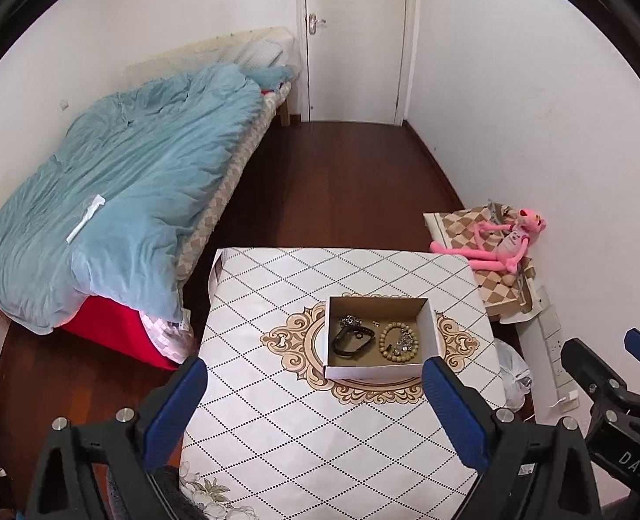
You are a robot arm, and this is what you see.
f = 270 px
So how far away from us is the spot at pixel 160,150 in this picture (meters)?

0.718

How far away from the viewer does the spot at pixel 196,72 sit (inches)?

56.9

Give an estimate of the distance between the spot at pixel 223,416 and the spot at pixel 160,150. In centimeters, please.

80.3

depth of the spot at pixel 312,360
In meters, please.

0.433

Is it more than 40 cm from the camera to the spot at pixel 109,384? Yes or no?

Yes.

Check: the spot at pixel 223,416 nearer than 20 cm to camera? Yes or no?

No.

